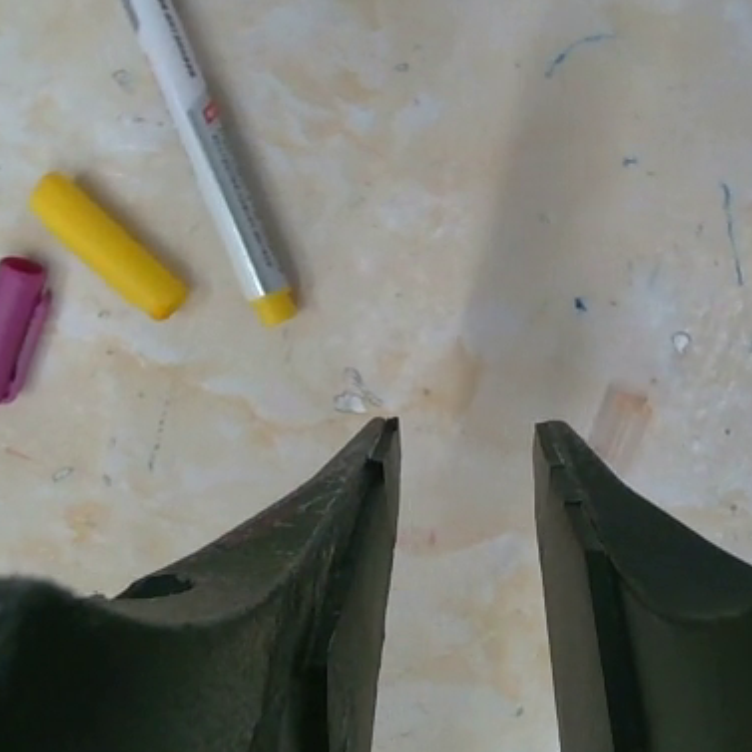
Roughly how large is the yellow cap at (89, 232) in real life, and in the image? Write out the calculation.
True span ~ 4.3 cm
Opposite edges: (38, 185), (175, 311)
Span in pixels = sqrt((175 - 38)**2 + (311 - 185)**2) = 186 px
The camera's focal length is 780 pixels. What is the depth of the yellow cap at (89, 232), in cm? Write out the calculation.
Depth = focal length * true span / span in pixels = 780 * 4.3 / 186 = 18.0 cm
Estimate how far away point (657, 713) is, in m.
0.057
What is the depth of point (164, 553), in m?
0.217
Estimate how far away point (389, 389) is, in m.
0.199
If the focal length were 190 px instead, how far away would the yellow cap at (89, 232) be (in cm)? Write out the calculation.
Depth = focal length * true span / span in pixels = 190 * 4.3 / 186 = 4.4 cm
